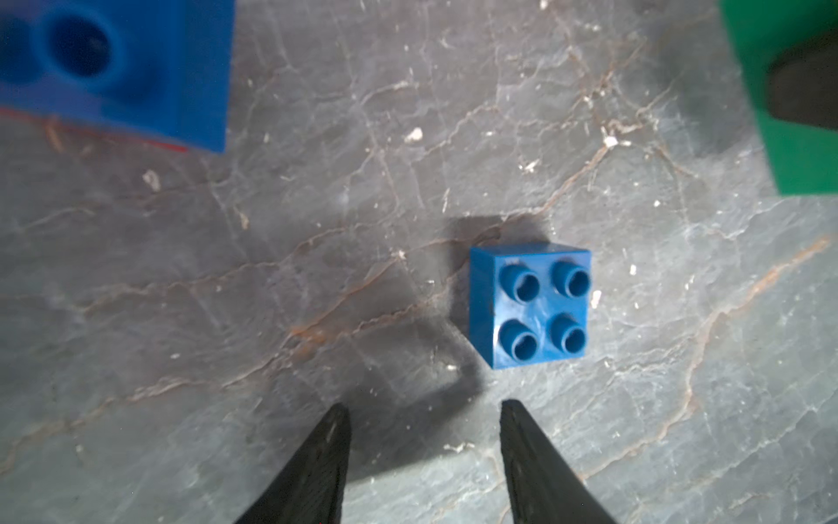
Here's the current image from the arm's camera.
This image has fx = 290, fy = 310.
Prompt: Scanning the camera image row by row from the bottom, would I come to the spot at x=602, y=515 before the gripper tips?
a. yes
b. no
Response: a

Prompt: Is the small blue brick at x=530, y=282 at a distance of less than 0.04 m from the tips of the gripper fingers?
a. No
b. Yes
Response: a

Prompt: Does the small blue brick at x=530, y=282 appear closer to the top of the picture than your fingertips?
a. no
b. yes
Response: b

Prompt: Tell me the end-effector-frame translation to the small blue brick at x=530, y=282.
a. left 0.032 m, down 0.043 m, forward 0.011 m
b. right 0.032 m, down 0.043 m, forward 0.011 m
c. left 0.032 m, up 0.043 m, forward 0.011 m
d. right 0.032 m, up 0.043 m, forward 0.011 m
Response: d

